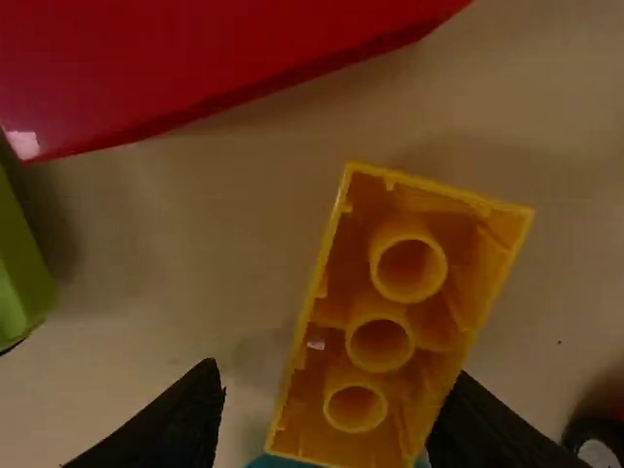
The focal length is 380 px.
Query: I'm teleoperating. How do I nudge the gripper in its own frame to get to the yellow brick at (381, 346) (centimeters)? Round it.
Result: Right 1 cm; up 2 cm; back 1 cm.
